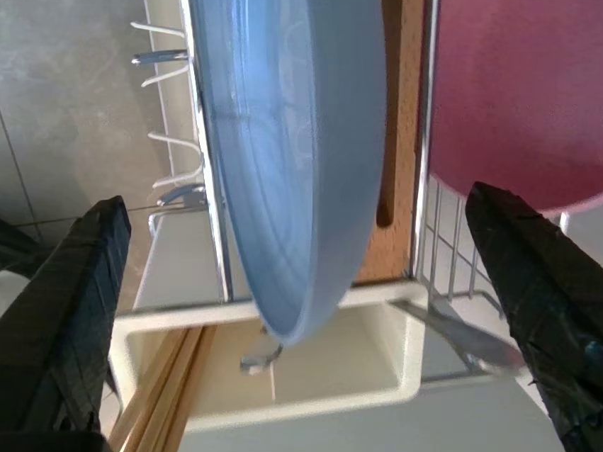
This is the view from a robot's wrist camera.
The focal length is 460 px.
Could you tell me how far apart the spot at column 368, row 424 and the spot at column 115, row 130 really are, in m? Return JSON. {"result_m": 0.59}
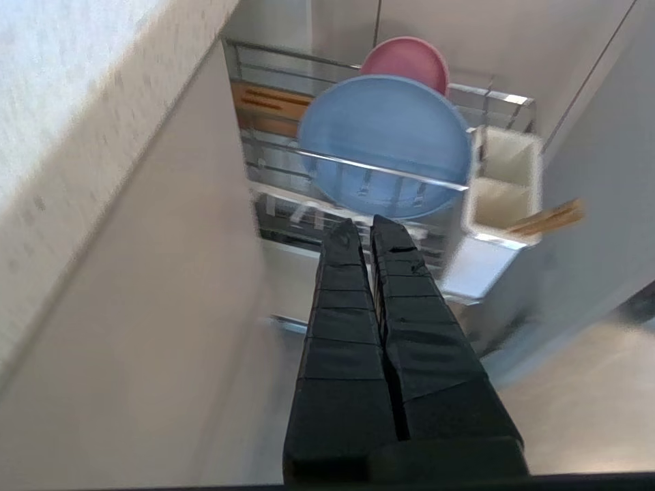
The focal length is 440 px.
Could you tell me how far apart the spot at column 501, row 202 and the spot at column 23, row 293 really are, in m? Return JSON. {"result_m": 0.47}
